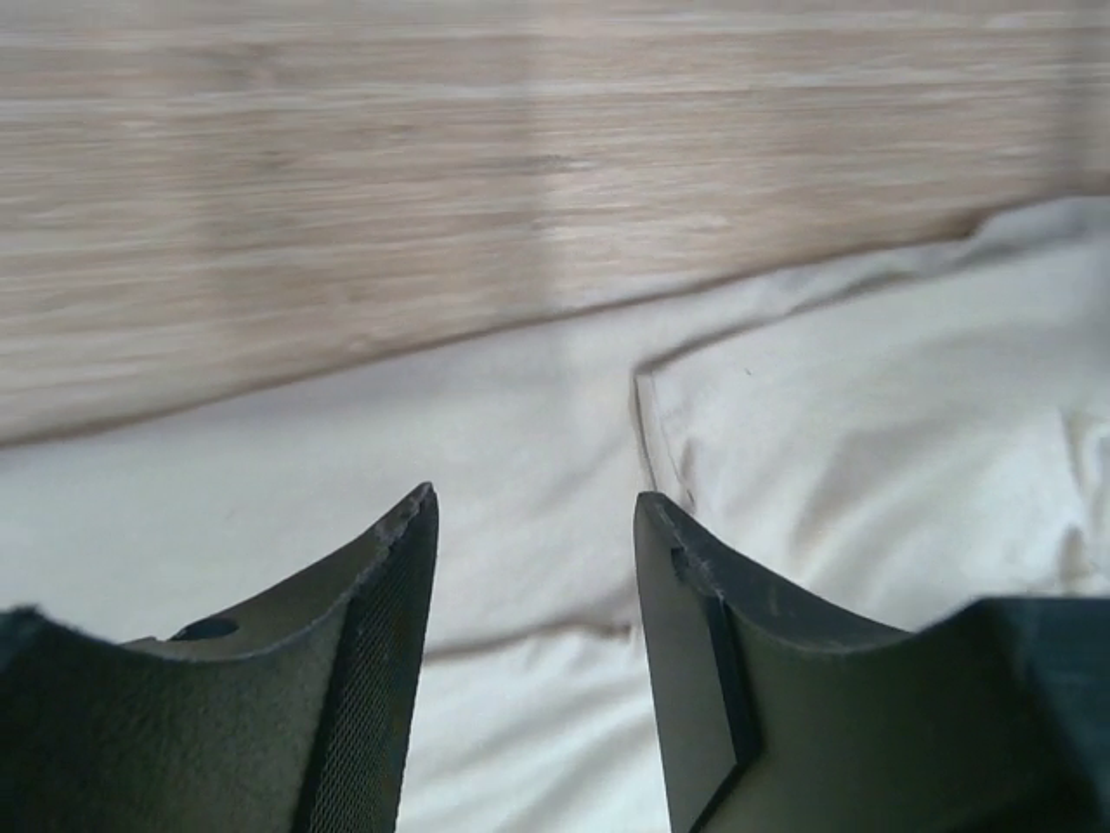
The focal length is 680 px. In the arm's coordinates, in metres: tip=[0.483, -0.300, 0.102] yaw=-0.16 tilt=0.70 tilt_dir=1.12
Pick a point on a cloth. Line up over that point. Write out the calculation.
Cloth: at (141, 528)
Where the gripper would land: (485, 424)
Error right in the picture ≈ -0.109 m
Error up in the picture ≈ -0.028 m
Picture right, in the arm's axes = (cos(yaw), sin(yaw)) = (cos(-0.16), sin(-0.16)) = (0.987, -0.159)
Picture up, in the arm's axes = (-sin(yaw), cos(yaw)) = (0.159, 0.987)
Move = error right · picture right + error up · picture up = -0.109 · (0.987, -0.159) + (-0.028) · (0.159, 0.987) = (-0.112, -0.010) m
Target = tip + move = (0.483, -0.300) + (-0.112, -0.010) = (0.371, -0.310) m
Distance to move = √((-0.112)² + (-0.010)²) = 0.112 m
Lined up to begin with (within 0.02 m)? 0.112 ≥ 0.02, so no
